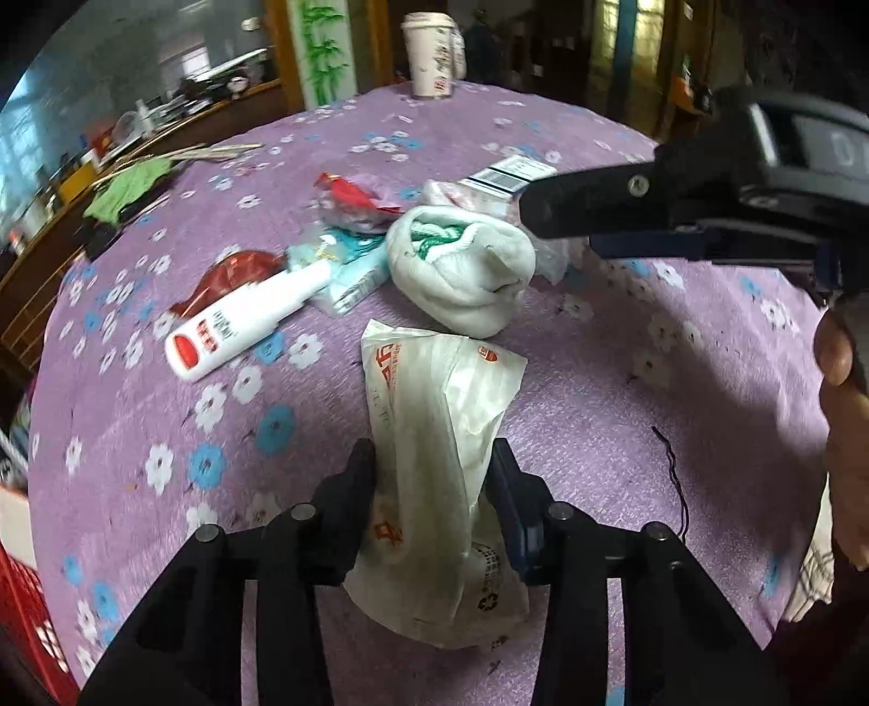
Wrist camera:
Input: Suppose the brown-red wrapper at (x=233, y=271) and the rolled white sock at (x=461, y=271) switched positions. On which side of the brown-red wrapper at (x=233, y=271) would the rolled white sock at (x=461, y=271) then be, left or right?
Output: left
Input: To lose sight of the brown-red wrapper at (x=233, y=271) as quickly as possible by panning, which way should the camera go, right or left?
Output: right
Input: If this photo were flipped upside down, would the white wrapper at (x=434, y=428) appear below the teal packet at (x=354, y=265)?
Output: no
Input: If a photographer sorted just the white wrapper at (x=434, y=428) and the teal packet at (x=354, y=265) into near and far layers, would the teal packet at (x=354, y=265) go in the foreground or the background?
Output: the background
